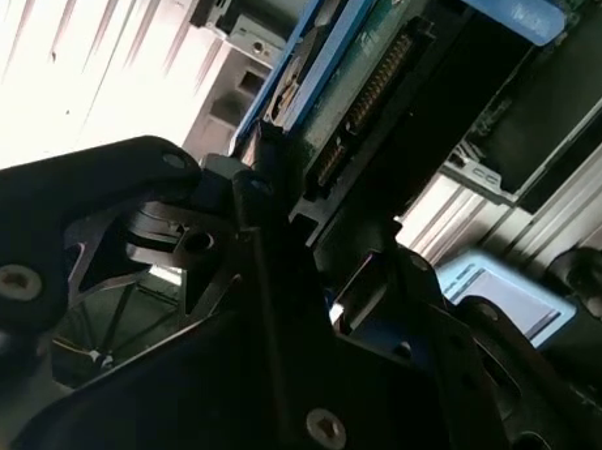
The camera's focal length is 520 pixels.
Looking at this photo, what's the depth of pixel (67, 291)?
Around 71 millimetres.
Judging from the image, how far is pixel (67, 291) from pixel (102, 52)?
About 579 millimetres apart.
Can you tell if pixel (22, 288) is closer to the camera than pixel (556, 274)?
Yes
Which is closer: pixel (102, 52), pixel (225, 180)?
The closer one is pixel (225, 180).
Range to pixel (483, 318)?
About 118 millimetres.
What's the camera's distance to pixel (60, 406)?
That's 60 millimetres.
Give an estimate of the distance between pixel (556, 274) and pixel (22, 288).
Around 801 millimetres.
